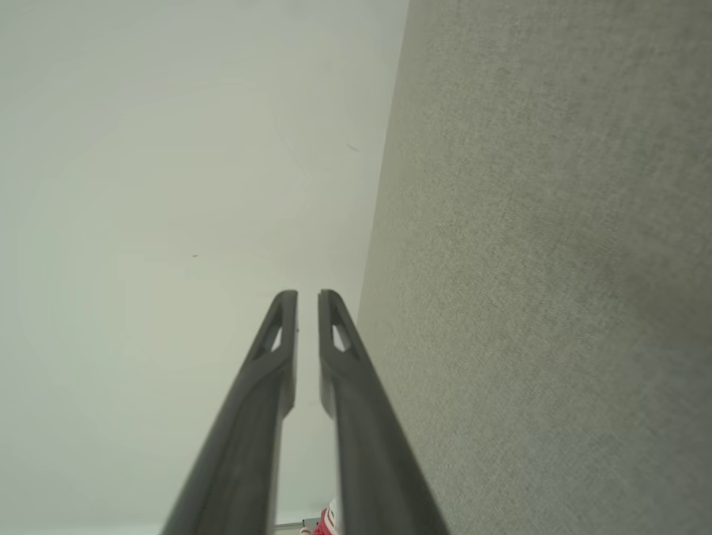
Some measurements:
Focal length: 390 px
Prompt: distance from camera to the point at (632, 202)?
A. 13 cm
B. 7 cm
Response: A.

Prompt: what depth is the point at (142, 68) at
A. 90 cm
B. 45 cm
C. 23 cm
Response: B.

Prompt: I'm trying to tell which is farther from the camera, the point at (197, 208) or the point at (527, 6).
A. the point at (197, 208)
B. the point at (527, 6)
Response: A.

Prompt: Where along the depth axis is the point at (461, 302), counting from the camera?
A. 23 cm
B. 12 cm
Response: A.

